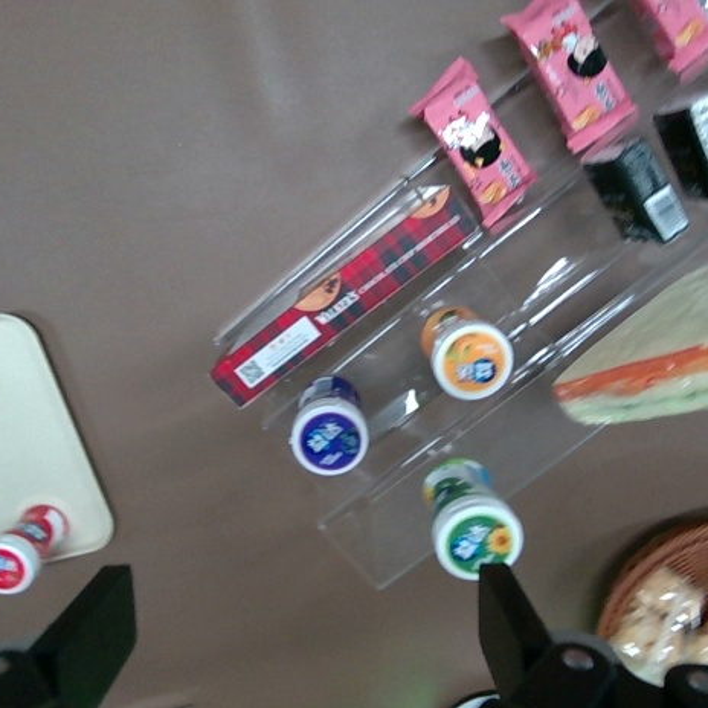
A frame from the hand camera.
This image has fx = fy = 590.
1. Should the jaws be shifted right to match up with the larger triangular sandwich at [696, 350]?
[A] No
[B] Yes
B
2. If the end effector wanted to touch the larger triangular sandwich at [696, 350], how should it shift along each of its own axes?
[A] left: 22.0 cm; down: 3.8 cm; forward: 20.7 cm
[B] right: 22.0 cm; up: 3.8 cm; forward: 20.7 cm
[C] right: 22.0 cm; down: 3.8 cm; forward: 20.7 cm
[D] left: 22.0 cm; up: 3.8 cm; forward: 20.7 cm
B
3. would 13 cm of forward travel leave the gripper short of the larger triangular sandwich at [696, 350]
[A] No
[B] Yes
B
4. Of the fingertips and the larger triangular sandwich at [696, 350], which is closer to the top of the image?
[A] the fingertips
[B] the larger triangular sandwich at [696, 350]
B
